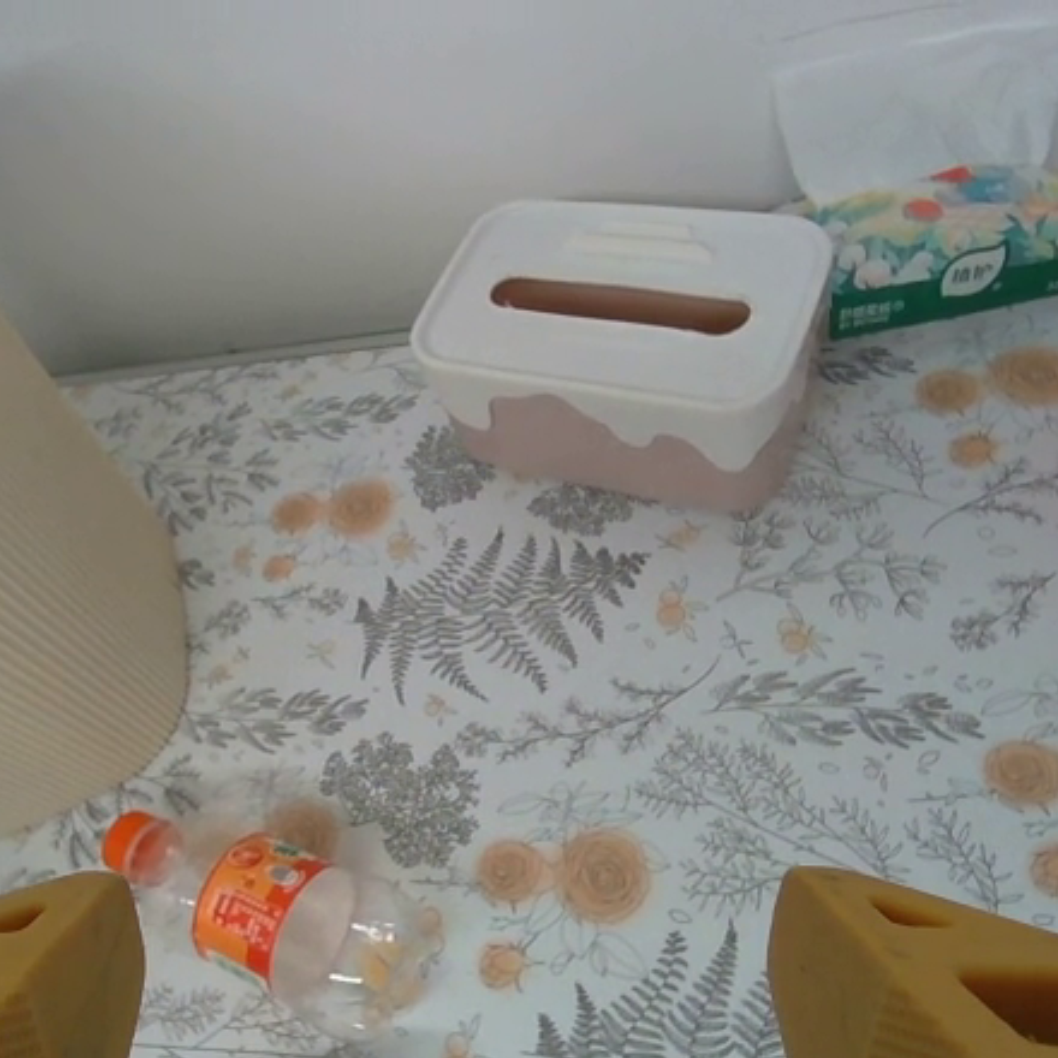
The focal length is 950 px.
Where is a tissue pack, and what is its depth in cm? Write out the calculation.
Position in the image: (979, 239)
Edges: (937, 173), (967, 312)
Apparent size = sqrt((967 - 937)^2 + (312 - 173)^2) = 142 px
True size ≈ 7.1 cm
Depth = focal length * true size / apparent size = 950 * 7.1 / 142 = 47.5 cm
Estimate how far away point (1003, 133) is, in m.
0.48
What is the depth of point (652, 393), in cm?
42.4
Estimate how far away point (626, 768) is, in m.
0.43
